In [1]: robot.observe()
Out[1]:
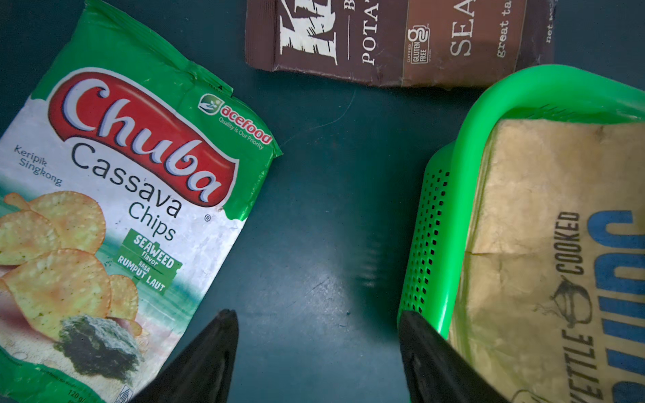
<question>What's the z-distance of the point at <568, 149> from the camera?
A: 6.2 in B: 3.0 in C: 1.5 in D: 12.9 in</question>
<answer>A</answer>
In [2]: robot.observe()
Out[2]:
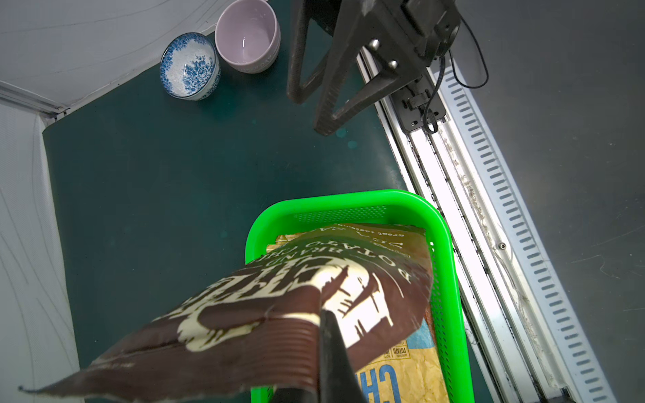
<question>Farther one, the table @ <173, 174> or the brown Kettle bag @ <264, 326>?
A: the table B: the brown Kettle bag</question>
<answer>A</answer>
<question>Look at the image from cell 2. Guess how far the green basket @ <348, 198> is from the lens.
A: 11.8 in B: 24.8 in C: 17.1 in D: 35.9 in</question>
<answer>A</answer>
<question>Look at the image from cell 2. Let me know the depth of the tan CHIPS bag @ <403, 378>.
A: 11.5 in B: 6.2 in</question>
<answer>A</answer>
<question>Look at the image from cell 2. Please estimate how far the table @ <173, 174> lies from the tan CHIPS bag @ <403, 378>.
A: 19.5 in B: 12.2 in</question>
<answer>A</answer>
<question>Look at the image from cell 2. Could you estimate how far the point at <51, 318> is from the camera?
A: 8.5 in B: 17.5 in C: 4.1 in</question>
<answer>B</answer>
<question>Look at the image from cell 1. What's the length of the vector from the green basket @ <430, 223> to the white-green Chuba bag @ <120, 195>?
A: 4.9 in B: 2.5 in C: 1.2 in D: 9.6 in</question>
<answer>D</answer>
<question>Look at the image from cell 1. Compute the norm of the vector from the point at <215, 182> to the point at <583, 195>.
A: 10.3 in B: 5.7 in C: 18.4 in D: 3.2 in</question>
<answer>A</answer>
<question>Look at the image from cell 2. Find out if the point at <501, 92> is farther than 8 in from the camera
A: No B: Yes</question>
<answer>B</answer>
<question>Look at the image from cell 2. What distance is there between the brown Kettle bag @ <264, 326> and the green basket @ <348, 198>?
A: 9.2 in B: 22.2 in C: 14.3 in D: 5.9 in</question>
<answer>A</answer>
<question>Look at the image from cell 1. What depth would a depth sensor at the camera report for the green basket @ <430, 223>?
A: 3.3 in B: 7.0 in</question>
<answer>B</answer>
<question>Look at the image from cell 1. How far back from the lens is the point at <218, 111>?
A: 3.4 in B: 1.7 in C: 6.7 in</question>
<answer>C</answer>
